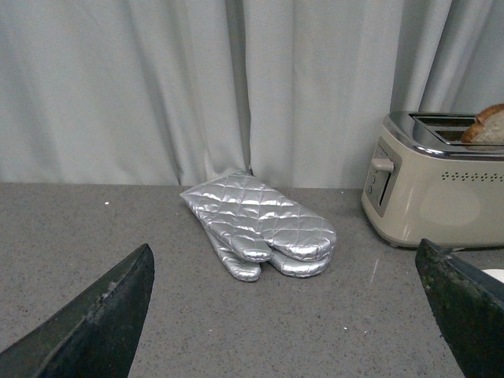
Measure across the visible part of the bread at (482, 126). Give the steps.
Actual size ≈ 4.7 cm
Endpoints: (482, 111), (482, 142)
Size in pixels = 142 − 111 = 31 px
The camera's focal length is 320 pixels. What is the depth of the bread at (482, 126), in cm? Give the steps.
Depth = focal length × actual size ÷ size in pixels = 320 × 4.7 ÷ 31 = 48.5 cm
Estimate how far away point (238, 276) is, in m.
0.46
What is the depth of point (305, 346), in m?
0.37
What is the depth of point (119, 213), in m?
0.59
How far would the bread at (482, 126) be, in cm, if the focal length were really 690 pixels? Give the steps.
Depth = focal length × actual size ÷ size in pixels = 690 × 4.7 ÷ 31 = 104.6 cm
